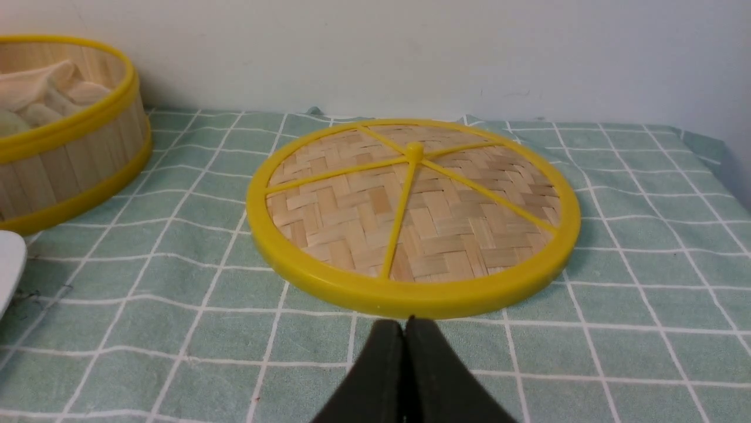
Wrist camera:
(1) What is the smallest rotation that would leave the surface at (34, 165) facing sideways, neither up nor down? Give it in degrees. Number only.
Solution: 4
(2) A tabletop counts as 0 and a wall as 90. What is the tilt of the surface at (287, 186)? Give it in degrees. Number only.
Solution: 6
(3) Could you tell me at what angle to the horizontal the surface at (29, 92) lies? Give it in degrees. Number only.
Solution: 19
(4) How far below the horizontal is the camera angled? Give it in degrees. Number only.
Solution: 36
